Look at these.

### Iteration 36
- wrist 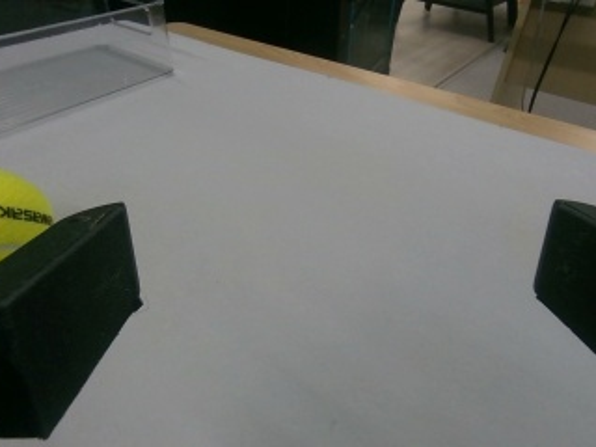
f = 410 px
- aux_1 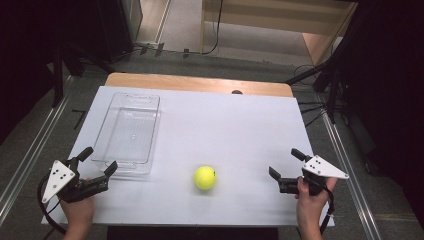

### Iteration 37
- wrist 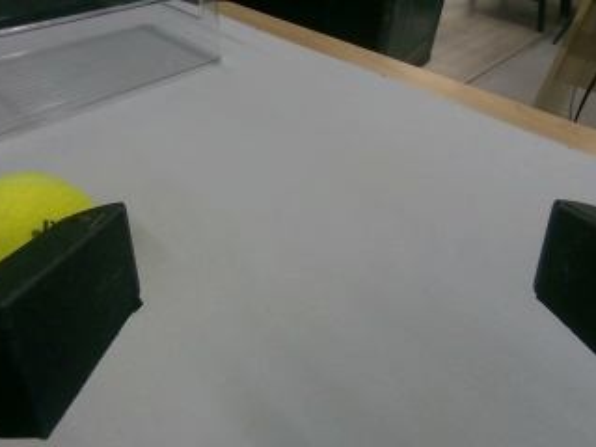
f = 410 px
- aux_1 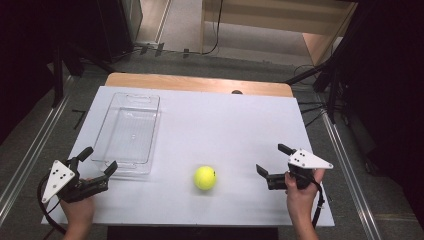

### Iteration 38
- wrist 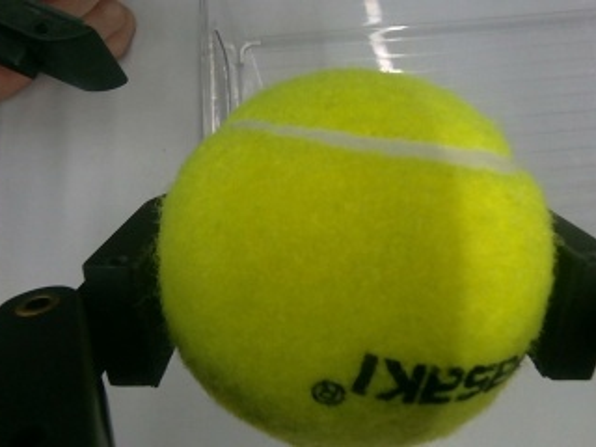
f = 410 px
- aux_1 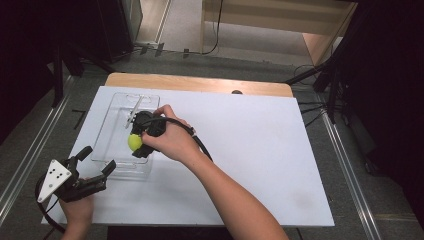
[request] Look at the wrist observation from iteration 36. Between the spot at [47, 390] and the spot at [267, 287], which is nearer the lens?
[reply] the spot at [47, 390]
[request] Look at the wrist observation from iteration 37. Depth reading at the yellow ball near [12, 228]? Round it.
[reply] 18 centimeters
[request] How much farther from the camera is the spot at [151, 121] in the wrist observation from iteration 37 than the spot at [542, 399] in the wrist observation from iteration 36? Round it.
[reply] 18 centimeters
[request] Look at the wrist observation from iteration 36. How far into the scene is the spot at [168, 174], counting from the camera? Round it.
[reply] 32 centimeters
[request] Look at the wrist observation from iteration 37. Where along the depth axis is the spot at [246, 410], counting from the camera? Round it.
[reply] 18 centimeters
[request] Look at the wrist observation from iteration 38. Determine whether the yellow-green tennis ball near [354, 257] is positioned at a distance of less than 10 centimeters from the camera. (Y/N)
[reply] Y
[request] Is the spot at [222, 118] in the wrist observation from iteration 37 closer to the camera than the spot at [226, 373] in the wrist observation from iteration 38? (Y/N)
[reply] N
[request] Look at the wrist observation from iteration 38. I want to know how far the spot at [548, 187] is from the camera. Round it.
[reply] 21 centimeters
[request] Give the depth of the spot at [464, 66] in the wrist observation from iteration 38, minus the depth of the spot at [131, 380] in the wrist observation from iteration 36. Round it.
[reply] 4 centimeters
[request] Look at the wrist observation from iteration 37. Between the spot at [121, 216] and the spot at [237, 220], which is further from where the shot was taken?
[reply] the spot at [237, 220]
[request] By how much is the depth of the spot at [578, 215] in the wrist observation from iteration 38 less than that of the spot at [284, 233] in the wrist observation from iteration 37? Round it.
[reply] 6 centimeters
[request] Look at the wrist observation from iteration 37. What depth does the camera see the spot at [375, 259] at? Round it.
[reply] 25 centimeters
